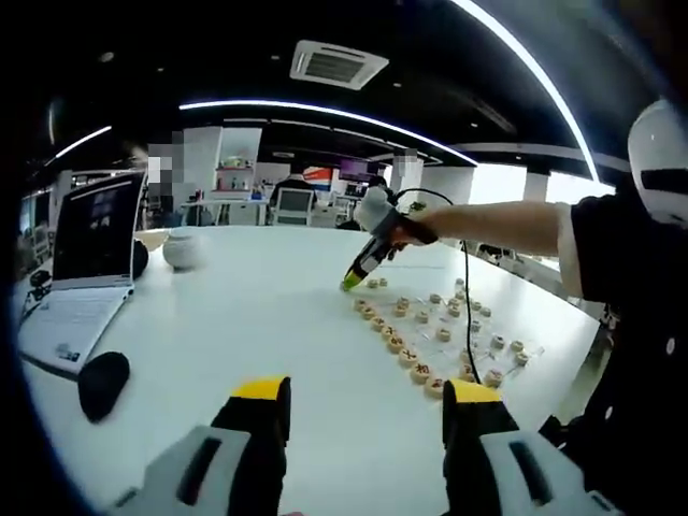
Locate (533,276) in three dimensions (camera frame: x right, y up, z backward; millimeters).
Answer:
(1963, 11, -2029)

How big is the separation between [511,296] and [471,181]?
5402 millimetres

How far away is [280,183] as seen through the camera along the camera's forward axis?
8.006ft

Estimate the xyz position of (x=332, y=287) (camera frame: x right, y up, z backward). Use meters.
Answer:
(-0.058, -0.020, -0.473)

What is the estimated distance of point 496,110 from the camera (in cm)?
225.6

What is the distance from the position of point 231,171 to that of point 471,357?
4.10 metres

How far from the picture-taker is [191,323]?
0.872 ft

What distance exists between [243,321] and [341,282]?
24.5 cm

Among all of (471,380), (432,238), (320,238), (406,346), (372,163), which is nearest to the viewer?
(471,380)

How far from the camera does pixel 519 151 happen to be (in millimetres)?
2901

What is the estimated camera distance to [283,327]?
0.31 m

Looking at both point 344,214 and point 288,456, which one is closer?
point 288,456

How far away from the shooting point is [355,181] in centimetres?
328.6

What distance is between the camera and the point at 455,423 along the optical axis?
0.235 feet

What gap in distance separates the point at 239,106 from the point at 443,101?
12.471 ft

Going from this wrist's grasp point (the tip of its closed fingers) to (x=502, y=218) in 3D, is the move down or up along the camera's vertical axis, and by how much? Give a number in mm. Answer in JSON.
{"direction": "up", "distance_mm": 142}

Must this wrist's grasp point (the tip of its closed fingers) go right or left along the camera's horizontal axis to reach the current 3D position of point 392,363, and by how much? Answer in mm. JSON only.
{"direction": "right", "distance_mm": 44}

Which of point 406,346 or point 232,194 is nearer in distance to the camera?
point 406,346

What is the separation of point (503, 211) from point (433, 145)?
5.72 meters

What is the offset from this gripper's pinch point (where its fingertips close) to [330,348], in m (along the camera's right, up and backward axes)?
(-0.037, -0.043, -0.163)

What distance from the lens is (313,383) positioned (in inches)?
8.87

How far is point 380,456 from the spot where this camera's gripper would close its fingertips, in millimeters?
108

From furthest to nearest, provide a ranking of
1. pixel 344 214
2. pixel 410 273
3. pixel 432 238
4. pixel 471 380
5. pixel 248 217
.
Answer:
pixel 344 214 > pixel 248 217 > pixel 410 273 > pixel 432 238 > pixel 471 380

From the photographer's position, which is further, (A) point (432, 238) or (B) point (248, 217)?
(B) point (248, 217)

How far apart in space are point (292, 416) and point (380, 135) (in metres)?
5.71

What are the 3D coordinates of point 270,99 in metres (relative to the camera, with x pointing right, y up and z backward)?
(-1.530, 3.022, -2.725)

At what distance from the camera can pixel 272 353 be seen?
257 mm
